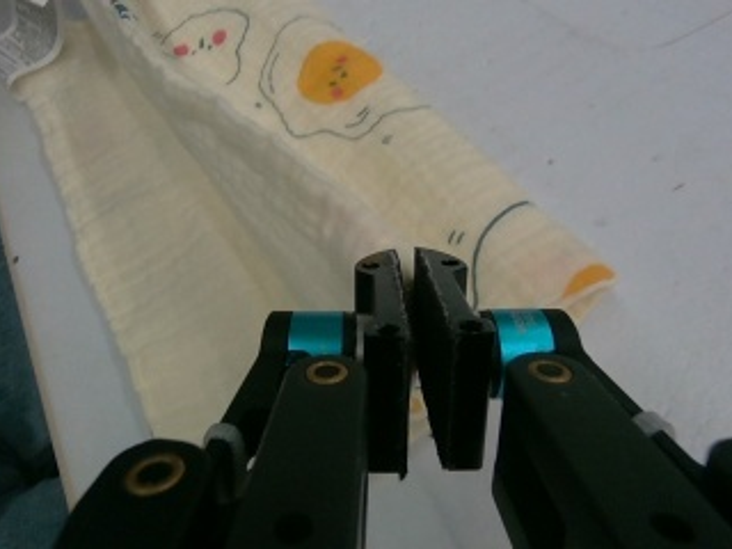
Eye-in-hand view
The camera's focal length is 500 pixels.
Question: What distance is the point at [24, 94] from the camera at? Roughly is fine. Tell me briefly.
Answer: Around 26 cm.

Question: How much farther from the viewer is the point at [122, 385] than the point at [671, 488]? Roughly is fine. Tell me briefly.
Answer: I'd say 11 cm.

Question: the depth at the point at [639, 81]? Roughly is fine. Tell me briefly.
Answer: The camera is 21 cm from the point at [639, 81].

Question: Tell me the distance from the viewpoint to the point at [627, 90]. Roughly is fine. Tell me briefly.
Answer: Somewhere near 21 cm.

